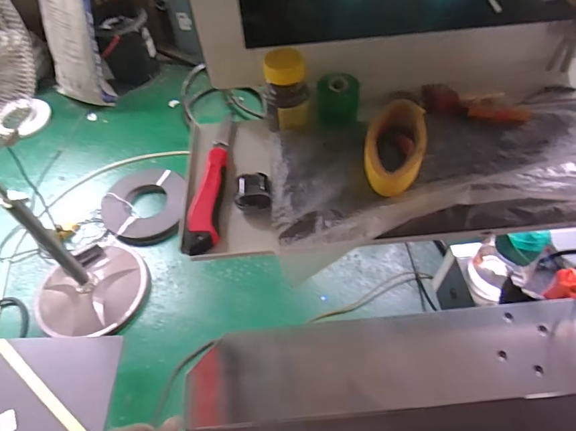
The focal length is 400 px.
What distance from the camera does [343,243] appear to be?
384mm

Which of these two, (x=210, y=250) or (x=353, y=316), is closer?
(x=210, y=250)

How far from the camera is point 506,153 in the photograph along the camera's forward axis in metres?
0.447

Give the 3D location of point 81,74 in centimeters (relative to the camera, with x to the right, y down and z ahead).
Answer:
(-109.8, -74.9, 213.8)

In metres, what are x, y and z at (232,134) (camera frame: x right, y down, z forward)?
(-0.074, -0.109, 0.541)

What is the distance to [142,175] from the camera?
188.6 cm

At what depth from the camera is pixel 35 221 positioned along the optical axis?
4.245ft

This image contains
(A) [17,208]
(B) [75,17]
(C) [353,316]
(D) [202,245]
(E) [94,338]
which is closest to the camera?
(D) [202,245]

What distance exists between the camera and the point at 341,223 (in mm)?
392

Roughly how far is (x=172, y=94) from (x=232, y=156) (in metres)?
2.028

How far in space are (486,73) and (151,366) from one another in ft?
4.291

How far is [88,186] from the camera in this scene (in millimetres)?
1924

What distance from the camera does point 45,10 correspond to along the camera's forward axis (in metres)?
2.094

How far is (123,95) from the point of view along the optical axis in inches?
91.75

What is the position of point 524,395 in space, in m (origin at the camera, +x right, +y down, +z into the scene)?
(0.292, 0.222, 0.497)

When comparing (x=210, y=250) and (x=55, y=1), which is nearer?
(x=210, y=250)

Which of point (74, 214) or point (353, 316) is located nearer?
point (353, 316)

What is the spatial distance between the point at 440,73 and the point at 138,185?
156.6 cm

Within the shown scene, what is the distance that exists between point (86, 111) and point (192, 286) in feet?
4.292

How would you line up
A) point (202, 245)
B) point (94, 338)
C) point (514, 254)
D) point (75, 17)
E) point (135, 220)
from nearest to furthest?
point (202, 245), point (514, 254), point (94, 338), point (135, 220), point (75, 17)

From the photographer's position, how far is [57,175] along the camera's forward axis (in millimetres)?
1980

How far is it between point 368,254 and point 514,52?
3.881 feet

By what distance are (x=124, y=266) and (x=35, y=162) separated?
0.910m
